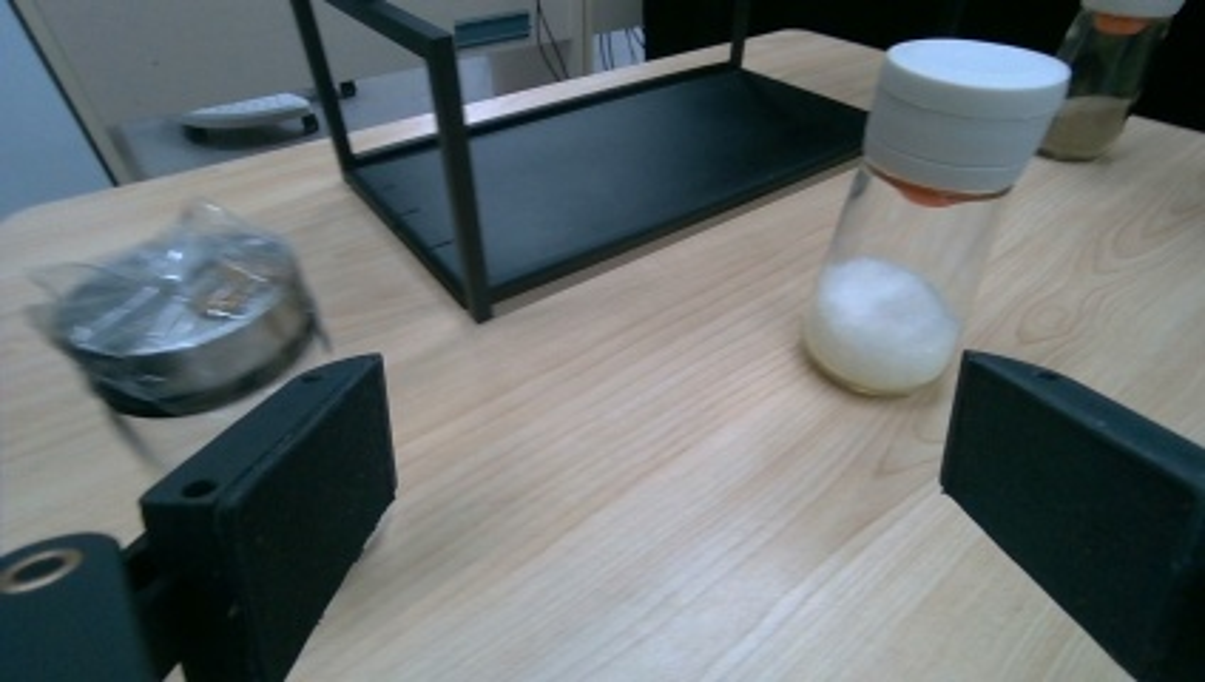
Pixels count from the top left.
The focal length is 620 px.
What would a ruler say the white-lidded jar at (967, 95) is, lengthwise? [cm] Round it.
14
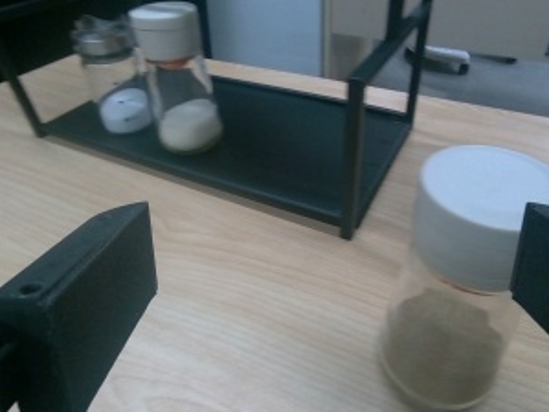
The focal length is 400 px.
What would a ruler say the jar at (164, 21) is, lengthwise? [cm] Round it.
14
